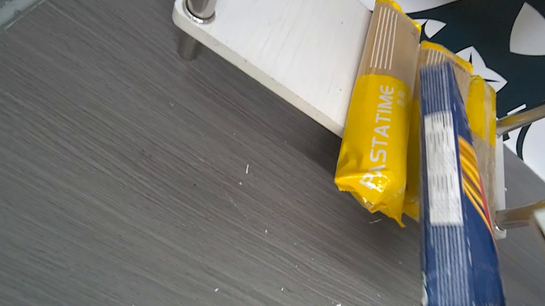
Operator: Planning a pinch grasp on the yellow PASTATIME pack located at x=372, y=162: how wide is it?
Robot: 6.4 centimeters, roughly.
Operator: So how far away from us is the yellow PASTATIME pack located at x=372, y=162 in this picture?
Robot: 29.5 centimeters.
